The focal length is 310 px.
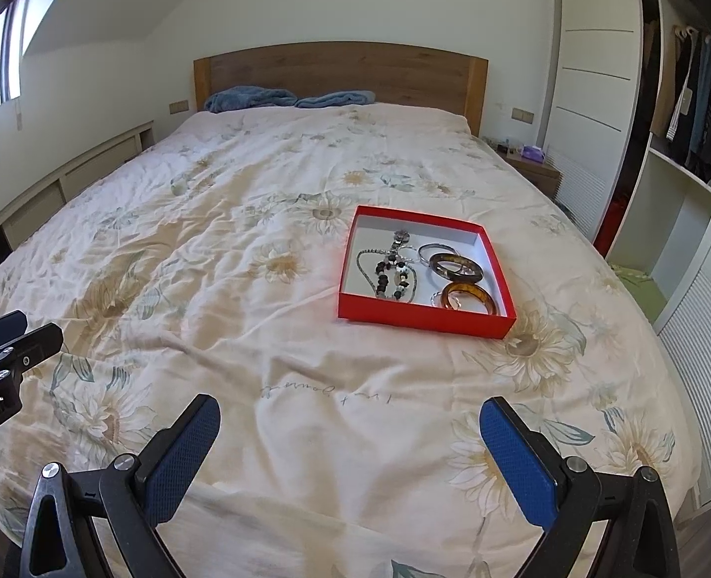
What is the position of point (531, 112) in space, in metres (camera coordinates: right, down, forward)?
(1.200, -1.233, 1.592)

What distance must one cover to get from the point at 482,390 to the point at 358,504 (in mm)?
162

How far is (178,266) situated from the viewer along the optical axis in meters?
0.413

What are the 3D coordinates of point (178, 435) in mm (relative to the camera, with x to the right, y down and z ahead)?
(-52, 42, 71)

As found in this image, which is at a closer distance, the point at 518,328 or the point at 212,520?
the point at 212,520

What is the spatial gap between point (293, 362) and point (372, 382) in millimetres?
79

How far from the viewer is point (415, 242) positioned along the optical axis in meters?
0.464

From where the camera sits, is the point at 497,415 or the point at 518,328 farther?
the point at 518,328

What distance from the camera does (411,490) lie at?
188 mm

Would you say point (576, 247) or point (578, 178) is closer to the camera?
point (576, 247)

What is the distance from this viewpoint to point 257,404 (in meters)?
0.256

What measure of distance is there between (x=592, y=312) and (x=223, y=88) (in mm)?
2158

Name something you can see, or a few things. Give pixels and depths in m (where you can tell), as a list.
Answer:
- wooden headboard [338,73]: 1.504 m
- bedside table [534,167]: 1.493 m
- open wardrobe [685,135]
- beaded necklace [390,271]
- dark bangle [457,266]
- shallow red box [418,318]: 0.325 m

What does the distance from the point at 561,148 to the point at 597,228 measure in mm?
617

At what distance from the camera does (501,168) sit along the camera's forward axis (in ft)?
2.970

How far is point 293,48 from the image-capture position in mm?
1406

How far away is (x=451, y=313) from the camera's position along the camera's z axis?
317 mm

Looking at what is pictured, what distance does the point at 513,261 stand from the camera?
434 millimetres
